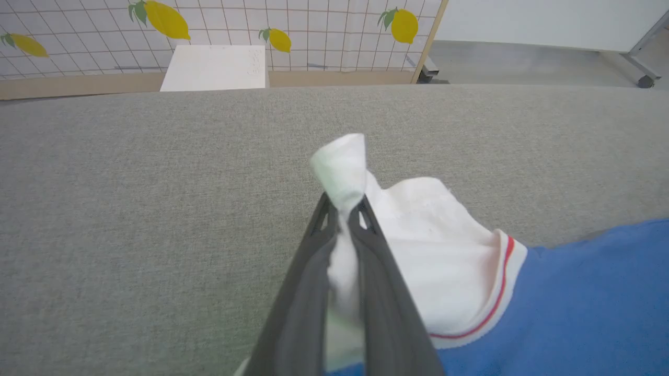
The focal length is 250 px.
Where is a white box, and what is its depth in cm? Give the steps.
Location: (215, 68)
Edges: (168, 68), (267, 66)
Apparent span = sqrt((267 - 168)**2 + (68 - 66)**2) = 99 px
True span ~ 23.1 cm
Distance from the camera = focal length * true span / apparent span = 250 * 23.1 / 99 = 58.3 cm
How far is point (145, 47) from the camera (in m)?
0.615
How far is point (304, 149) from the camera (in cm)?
19.2
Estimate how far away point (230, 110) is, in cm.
21.5
